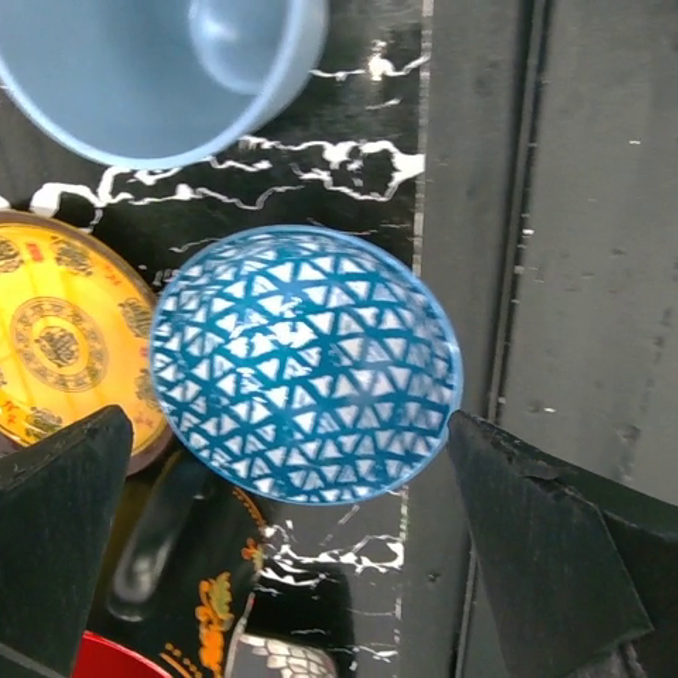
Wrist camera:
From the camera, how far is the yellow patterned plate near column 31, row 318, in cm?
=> Around 28.2 centimetres.
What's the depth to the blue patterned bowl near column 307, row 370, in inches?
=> It's 10.1 inches away.
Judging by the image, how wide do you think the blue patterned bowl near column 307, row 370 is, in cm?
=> That'd be about 11.6 centimetres.
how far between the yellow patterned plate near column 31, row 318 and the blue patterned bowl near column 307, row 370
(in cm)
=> roughly 14.6 centimetres
